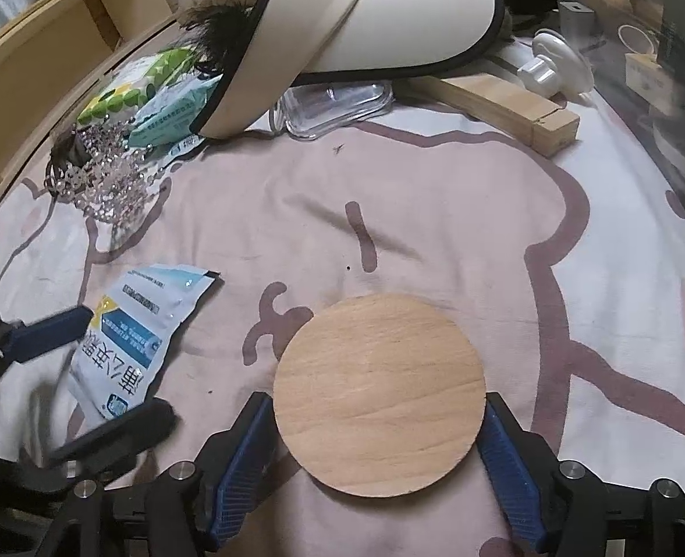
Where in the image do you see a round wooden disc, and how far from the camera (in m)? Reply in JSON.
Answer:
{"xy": [380, 395], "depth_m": 0.102}

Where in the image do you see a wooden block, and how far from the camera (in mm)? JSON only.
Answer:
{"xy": [508, 103], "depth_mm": 171}

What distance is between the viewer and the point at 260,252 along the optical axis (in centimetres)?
16.9

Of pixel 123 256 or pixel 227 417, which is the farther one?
pixel 123 256

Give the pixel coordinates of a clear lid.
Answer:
(339, 100)

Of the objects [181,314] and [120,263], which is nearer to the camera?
[181,314]

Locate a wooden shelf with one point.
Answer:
[25,69]

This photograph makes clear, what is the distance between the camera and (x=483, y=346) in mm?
117

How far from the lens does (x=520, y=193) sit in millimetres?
152

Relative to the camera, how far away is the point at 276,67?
0.197m

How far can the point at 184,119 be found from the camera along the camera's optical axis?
0.255 m

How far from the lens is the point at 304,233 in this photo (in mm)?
168

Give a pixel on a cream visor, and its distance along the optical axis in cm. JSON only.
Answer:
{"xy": [374, 34], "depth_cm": 19.6}

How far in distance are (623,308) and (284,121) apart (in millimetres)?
233

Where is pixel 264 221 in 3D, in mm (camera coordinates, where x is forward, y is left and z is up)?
(181, 40, 29)

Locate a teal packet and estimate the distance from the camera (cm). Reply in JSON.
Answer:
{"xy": [170, 116], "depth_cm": 25.4}

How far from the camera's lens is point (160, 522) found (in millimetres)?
56

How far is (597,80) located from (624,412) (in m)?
0.254

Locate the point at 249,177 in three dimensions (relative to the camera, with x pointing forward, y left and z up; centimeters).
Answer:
(21.1, 5.7, 6.3)

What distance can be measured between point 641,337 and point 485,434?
7.3 centimetres

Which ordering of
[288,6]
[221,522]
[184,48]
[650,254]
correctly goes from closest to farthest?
1. [221,522]
2. [650,254]
3. [288,6]
4. [184,48]

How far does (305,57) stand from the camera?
0.199m

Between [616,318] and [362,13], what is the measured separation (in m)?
0.229
